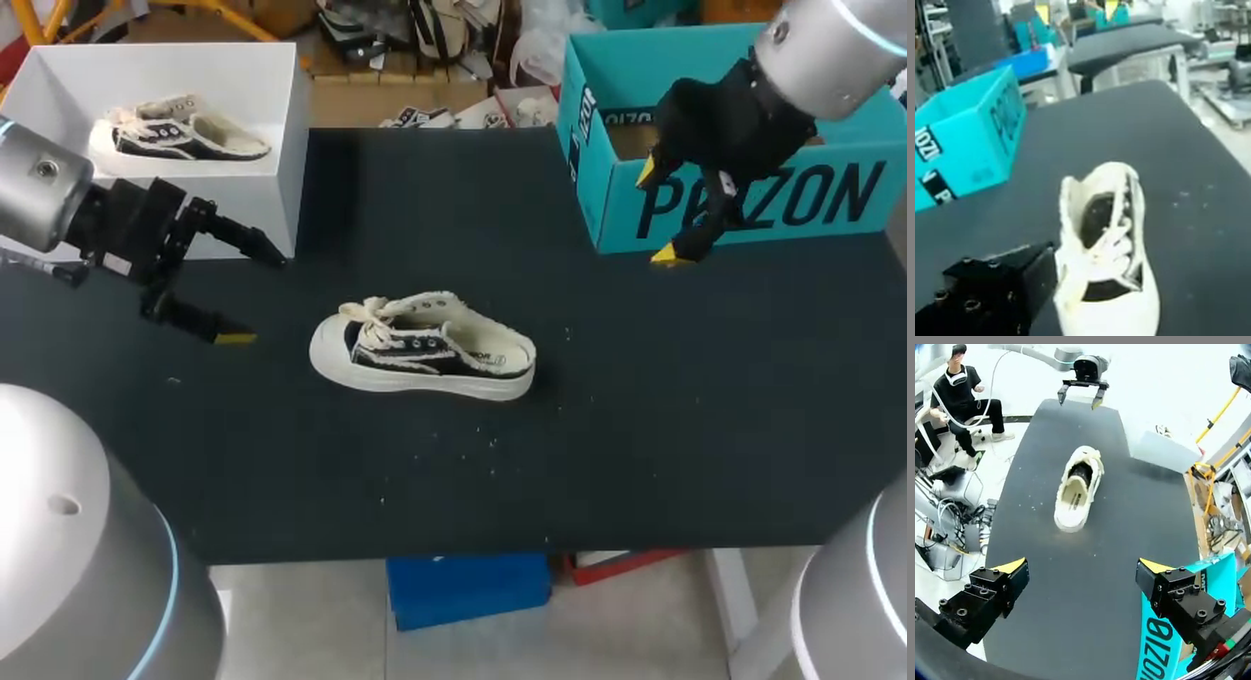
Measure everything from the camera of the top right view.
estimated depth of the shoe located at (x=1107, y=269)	23.3 centimeters
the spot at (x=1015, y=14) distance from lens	182.7 centimeters
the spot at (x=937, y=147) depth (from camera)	49.8 centimeters
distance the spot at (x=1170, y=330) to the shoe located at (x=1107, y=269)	9.0 centimeters
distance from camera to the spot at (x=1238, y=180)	36.7 centimeters
